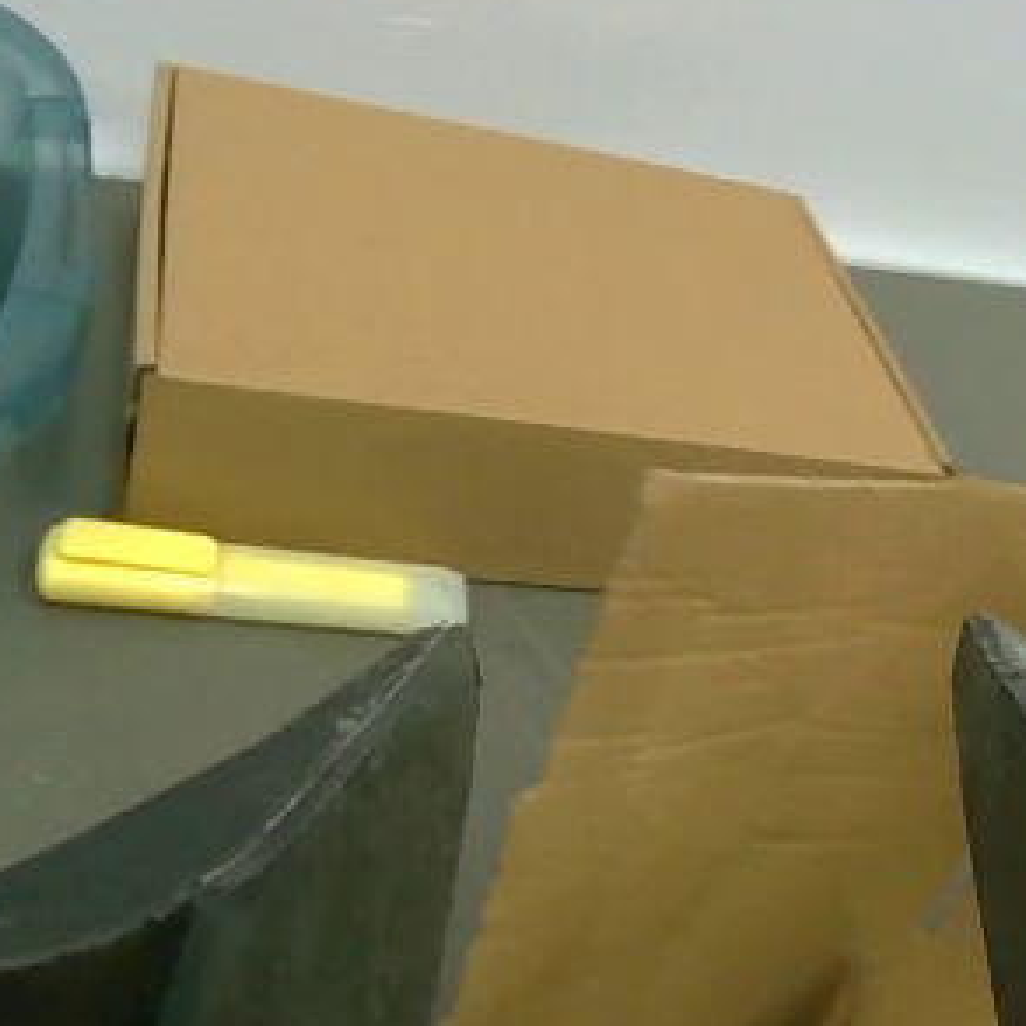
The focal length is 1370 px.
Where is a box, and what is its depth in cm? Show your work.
Location: (428, 337)
Edge pixels: (139, 293), (921, 414)
Apparent size = √((921 − 139)² + (414 − 293)²) = 791 px
Real size ≈ 26.1 cm
Depth = focal length × real size ÷ apparent size = 1370 × 26.1 ÷ 791 = 45.2 cm
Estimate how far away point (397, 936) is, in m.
0.114
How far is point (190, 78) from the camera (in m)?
0.488
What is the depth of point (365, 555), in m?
0.418
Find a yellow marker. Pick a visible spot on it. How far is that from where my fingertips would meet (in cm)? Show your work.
Where the fingertips would meet: at (709, 658), depth ≈ 14.9 cm
Yellow marker: at (96, 565), depth ≈ 37.1 cm
Forward = object depth − fingertip depth = 37.1 − 14.9 = 22.2 cm
Right of the fingertips ≈ -16.6 cm
Down from the fingertips ≈ 0.4 cm
Straight-line distance = √(forward² + right² + down²) = √(22.2² + (-16.6)² + 0.4²) = 27.7 cm
